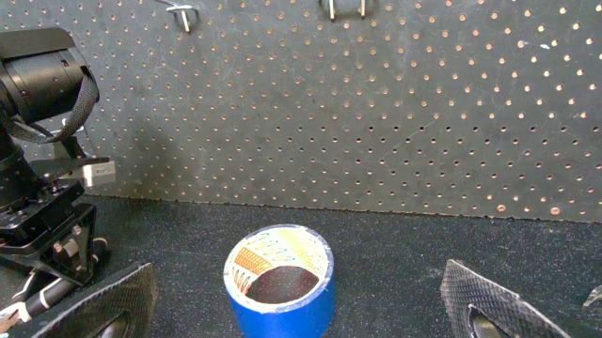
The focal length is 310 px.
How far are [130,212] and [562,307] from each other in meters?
0.48

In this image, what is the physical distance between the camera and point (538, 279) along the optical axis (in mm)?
273

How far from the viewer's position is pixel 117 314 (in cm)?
7.6

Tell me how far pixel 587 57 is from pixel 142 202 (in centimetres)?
52.1

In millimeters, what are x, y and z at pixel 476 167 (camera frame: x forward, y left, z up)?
(326, -188, 5)

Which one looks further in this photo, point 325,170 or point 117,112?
point 117,112

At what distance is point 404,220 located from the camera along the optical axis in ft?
1.17

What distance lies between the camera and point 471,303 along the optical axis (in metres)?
0.08

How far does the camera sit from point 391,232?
1.121ft

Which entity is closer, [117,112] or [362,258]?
[362,258]

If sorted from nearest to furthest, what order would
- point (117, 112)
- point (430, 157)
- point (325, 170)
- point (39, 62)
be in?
1. point (39, 62)
2. point (430, 157)
3. point (325, 170)
4. point (117, 112)

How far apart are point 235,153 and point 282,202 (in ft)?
0.28

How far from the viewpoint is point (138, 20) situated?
1.106 ft

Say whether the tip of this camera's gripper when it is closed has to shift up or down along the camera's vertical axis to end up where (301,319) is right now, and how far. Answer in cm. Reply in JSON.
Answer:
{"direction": "down", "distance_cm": 7.4}

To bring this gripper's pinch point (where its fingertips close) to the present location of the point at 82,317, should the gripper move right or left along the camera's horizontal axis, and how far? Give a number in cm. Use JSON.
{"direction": "left", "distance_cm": 4.7}

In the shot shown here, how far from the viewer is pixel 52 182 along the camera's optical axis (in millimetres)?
285

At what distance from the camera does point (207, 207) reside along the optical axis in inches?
16.28

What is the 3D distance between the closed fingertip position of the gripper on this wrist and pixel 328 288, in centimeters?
14.8

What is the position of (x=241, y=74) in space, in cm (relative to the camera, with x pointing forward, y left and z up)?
(33.9, 6.4, 10.7)

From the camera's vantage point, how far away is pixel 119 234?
37.8 cm

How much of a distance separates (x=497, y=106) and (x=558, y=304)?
180mm

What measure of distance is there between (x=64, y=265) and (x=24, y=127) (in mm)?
128

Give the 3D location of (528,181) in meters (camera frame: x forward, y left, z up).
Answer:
(0.320, -0.239, -0.010)

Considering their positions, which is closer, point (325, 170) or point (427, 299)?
point (427, 299)

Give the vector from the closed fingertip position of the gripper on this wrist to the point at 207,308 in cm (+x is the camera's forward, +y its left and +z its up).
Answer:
(17.8, 8.3, -9.3)

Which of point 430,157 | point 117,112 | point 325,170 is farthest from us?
point 117,112
